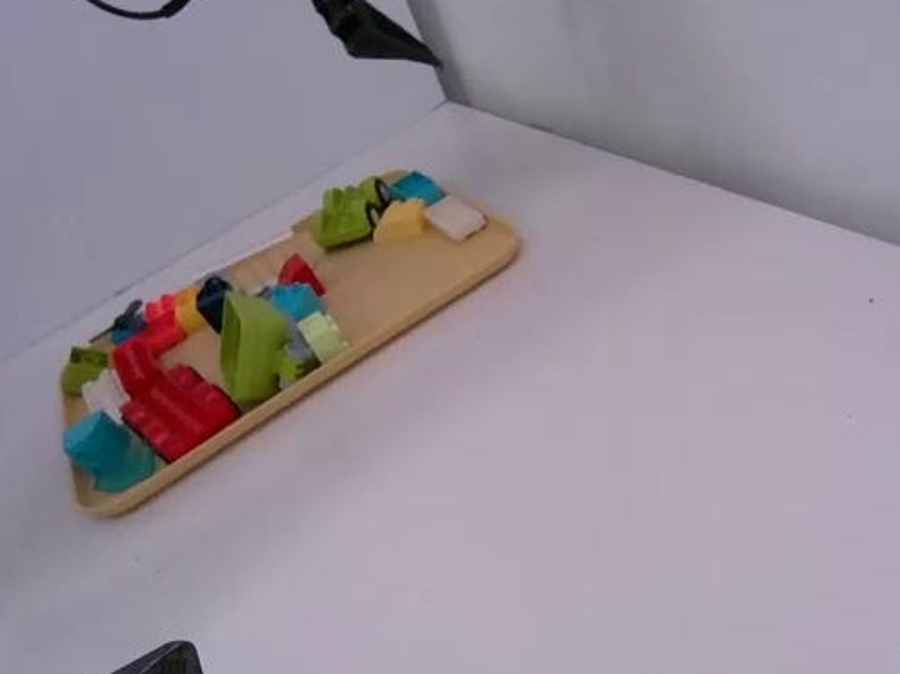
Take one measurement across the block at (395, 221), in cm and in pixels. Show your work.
True size ≈ 4.3 cm
Edge pixels: (377, 225), (424, 216)
Size in pixels = √((424 - 377)² + (225 - 216)²) = 48 px
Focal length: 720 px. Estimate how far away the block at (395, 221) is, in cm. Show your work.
Distance from the camera = focal length × true size / size in pixels = 720 × 4.3 / 48 = 64.5 cm
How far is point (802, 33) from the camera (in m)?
0.443
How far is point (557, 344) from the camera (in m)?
0.475
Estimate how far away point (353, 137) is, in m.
0.814
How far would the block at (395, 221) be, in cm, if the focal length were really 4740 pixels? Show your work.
Distance from the camera = focal length × true size / size in pixels = 4740 × 4.3 / 48 = 424.6 cm
